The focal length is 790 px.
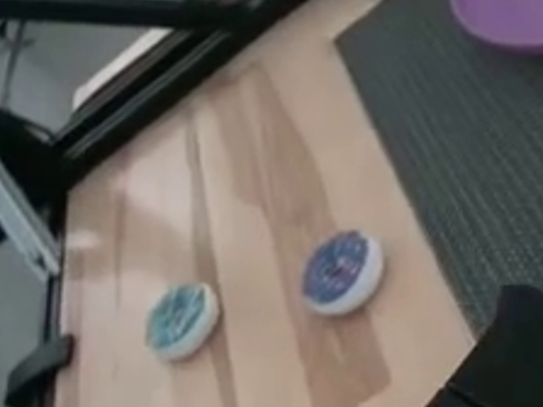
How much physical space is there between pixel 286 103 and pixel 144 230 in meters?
0.142

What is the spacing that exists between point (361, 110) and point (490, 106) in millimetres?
109

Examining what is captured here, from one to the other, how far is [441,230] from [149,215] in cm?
28.6

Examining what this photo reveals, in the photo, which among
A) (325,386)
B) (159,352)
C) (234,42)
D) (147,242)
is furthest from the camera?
(234,42)

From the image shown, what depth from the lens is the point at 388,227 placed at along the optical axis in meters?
0.450

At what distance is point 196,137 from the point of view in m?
0.671

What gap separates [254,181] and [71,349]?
17.0 centimetres

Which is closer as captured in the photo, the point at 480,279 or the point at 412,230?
the point at 480,279

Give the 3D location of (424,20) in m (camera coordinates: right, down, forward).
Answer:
(0.108, -0.130, 0.548)

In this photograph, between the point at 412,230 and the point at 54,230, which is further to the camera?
the point at 54,230

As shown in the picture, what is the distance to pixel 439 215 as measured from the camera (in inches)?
16.77

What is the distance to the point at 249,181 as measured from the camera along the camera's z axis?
0.576 meters

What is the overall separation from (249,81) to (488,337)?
23.33 inches

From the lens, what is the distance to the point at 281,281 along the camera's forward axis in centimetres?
48.8

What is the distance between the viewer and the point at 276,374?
1.458 feet

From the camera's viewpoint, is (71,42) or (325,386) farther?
(71,42)

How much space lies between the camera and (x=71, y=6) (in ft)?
2.205

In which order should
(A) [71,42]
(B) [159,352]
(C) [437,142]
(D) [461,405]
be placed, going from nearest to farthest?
(D) [461,405]
(C) [437,142]
(B) [159,352]
(A) [71,42]

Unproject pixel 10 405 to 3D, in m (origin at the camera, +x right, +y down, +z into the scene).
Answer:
(-0.172, 0.139, 0.607)

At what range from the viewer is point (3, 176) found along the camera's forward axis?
0.710 m

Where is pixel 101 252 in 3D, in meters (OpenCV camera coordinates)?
(-0.125, 0.037, 0.659)

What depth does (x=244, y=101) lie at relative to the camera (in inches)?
25.66

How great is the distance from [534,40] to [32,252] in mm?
441
